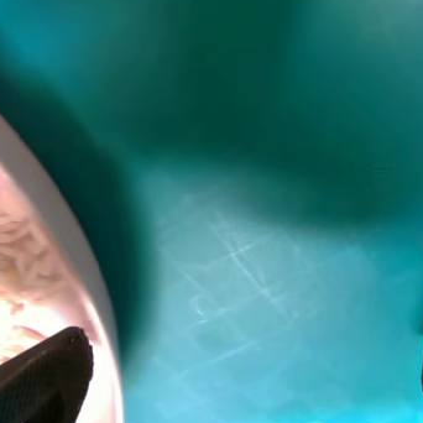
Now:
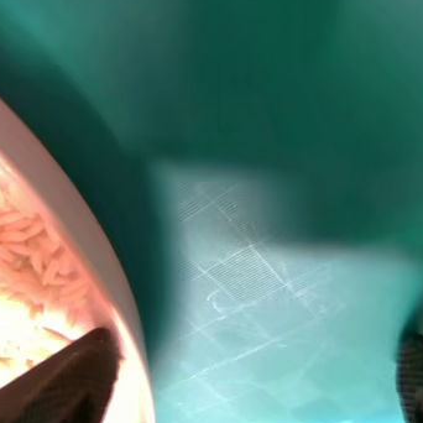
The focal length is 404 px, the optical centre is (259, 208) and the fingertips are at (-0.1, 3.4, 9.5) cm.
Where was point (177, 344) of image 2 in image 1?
[158, 345]
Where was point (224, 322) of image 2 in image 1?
[205, 325]
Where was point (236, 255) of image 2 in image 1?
[219, 262]
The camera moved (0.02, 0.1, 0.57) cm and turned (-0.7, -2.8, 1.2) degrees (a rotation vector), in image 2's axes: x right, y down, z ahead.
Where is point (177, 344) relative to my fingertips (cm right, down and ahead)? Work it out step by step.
Match in image 1: (158, 345)
Lens distortion: small
Corrected for the turn = (158, 345) rotated by (0.7, 2.8, -1.2) degrees = (182, 340)
Parallax in x = 182 − 177 = 5 px, too small to triangulate
Depth by eye ≈ 10.5 cm
Right of the camera = (x − centre x) × depth ÷ focal length = (177 − 259) × 10.5 ÷ 404 = -2.1 cm
Down from the camera = (y − centre y) × depth ÷ focal length = (344 − 208) × 10.5 ÷ 404 = 3.5 cm
Offset = (right, down, depth) − fingertips = (-2.1, 3.5, 10.5) − (-0.1, 3.4, 9.5) = (-2.0, 0.1, 1.0) cm
Between the fingers? maybe
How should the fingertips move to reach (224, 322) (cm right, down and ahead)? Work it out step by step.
Match in image 1: (205, 325)
Lens distortion: small
Corrected for the turn = (205, 325) rotated by (0.7, 2.8, -1.2) degrees = (228, 320)
Parallax in x = 228 − 224 = 4 px, too small to triangulate
Depth by eye ≈ 10.0 cm
Right of the camera = (x − centre x) × depth ÷ focal length = (224 − 259) × 10.0 ÷ 404 = -0.9 cm
Down from the camera = (y − centre y) × depth ÷ focal length = (322 − 208) × 10.0 ÷ 404 = 2.8 cm
Offset = (right, down, depth) − fingertips = (-0.9, 2.8, 10.0) − (-0.1, 3.4, 9.5) = (-0.8, -0.6, 0.5) cm
Between the fingers? maybe
